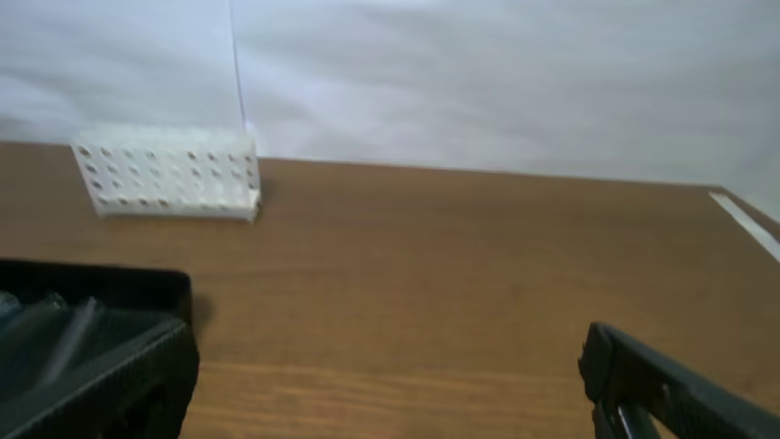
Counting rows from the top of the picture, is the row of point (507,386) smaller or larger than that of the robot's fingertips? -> The row number is larger for point (507,386).
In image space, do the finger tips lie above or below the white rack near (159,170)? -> In the image, the finger tips are below the white rack near (159,170).
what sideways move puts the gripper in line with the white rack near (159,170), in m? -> Best guess: 0.273m to the left.
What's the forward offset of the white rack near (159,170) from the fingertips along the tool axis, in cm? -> Approx. 30.8cm.
